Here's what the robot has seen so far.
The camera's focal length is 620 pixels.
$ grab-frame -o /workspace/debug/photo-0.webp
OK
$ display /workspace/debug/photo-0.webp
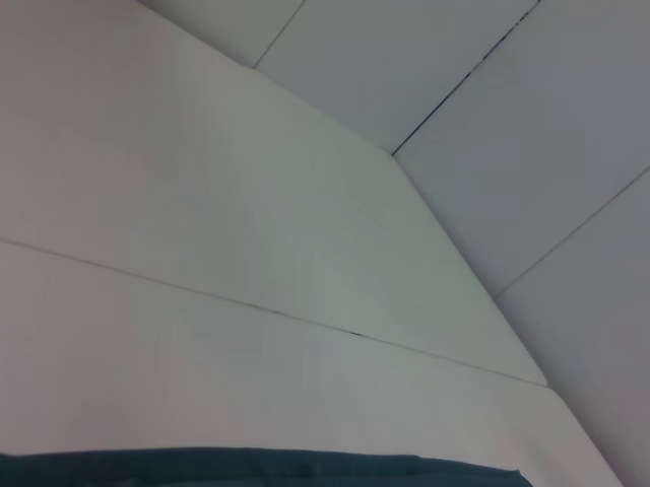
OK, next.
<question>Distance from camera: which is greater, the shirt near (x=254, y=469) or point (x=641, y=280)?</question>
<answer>Point (x=641, y=280), it's more distant.</answer>
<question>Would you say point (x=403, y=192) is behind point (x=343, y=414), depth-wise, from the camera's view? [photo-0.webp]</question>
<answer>Yes</answer>
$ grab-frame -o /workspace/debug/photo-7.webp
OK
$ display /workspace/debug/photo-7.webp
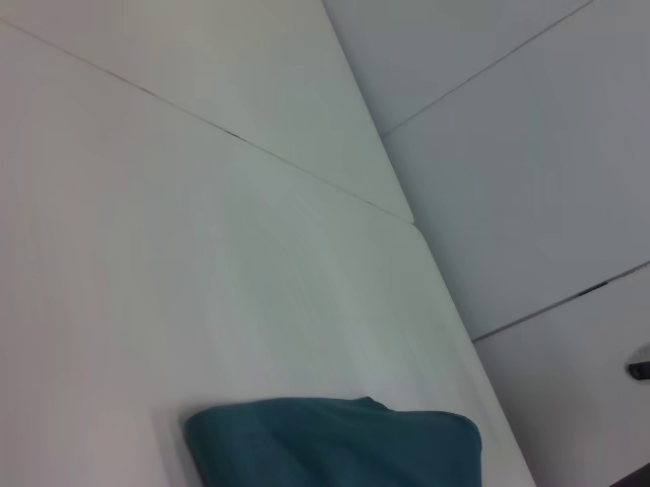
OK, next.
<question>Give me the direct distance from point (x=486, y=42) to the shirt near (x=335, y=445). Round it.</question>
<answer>Looks like 31in.</answer>
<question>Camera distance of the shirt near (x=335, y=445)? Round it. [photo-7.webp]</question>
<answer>It's about 17in away.</answer>
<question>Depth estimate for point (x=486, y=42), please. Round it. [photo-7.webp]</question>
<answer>39in.</answer>
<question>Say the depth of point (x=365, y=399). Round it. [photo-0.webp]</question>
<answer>The depth is 21in.</answer>
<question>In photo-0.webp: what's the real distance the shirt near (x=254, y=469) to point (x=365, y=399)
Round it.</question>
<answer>7in</answer>
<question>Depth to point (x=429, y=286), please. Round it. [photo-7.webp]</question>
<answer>Somewhere near 35in.</answer>
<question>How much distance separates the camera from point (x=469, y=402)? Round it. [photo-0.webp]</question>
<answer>About 27in.</answer>
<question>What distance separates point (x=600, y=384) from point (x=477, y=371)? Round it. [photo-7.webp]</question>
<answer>My estimate is 6in.</answer>
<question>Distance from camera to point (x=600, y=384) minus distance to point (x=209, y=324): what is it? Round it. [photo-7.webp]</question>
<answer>The gap is 17in.</answer>
